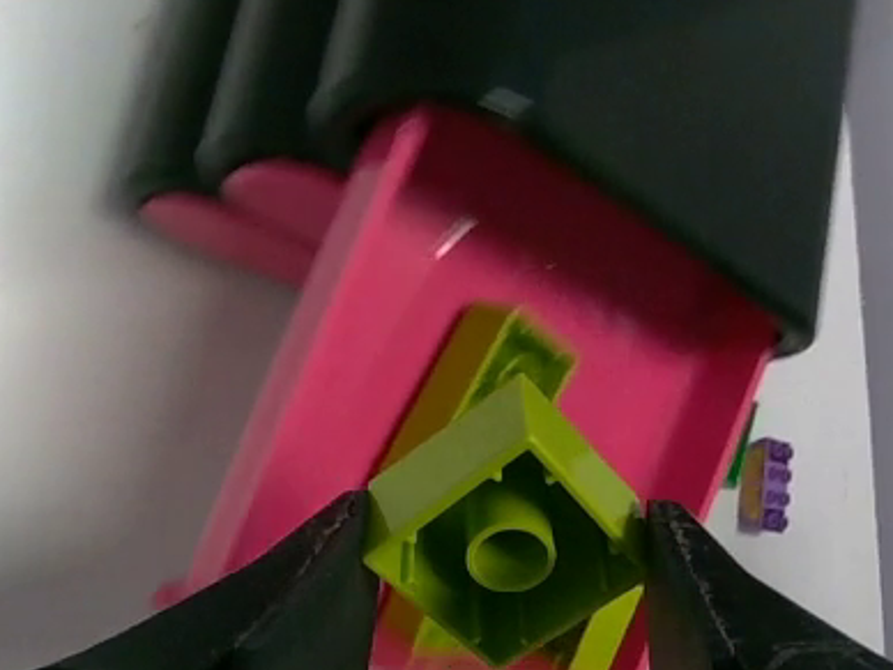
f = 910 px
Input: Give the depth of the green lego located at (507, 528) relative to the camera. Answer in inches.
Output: 5.6 inches
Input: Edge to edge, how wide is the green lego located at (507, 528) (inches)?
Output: 1.5 inches
